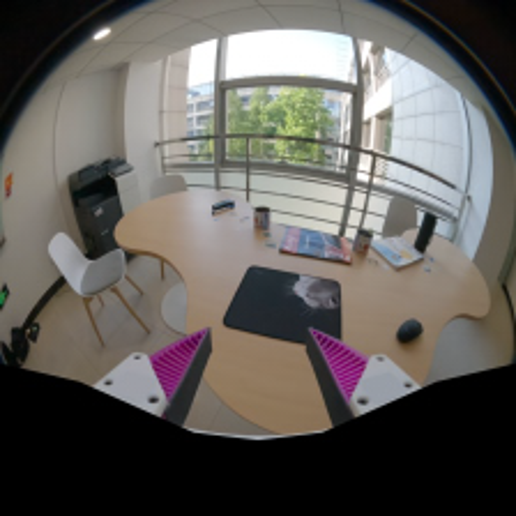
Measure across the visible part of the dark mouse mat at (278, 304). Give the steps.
Physical size: about 29.7 cm
Endpoints: (232, 297), (339, 315)
Size in the image = sqrt((339 - 232)^2 + (315 - 297)^2) = 109 px
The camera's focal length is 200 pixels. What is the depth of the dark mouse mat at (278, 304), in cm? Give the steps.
Distance from the camera = focal length * physical size / size in the image = 200 * 29.7 / 109 = 54.5 cm
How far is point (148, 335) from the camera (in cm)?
119.7
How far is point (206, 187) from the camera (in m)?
2.432
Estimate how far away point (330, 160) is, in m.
1.788
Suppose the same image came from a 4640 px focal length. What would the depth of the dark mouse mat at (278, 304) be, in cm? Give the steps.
Distance from the camera = focal length * physical size / size in the image = 4640 * 29.7 / 109 = 1264.3 cm
